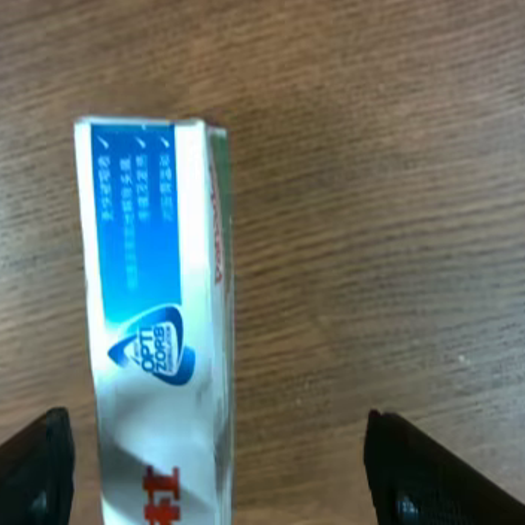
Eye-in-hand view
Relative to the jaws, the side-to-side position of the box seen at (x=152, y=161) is 1.2 cm to the left.
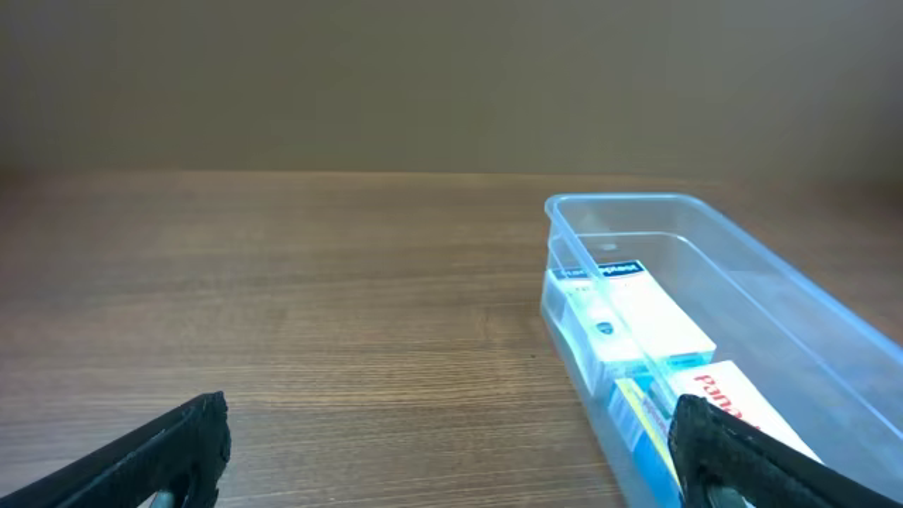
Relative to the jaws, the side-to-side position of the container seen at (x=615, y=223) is 13.1 cm to the right.
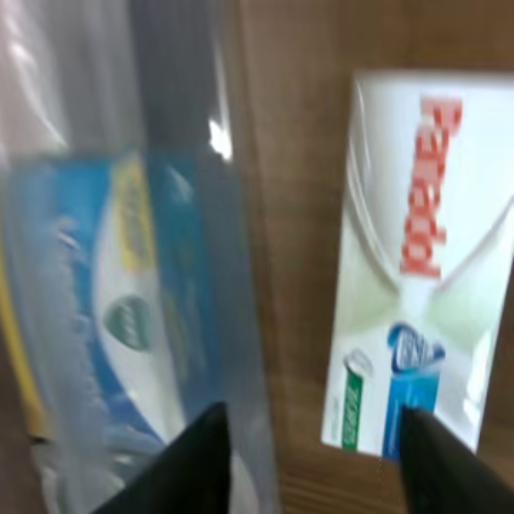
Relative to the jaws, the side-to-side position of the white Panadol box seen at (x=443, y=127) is 3.0 cm to the right.
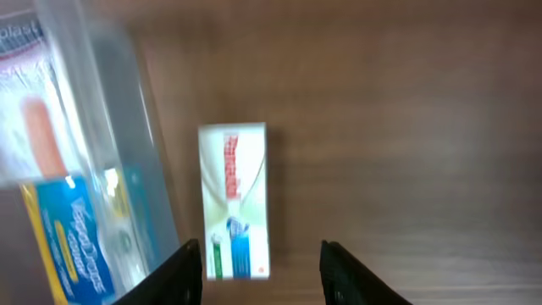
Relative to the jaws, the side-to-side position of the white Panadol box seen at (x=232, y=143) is 2.7 cm to the left.
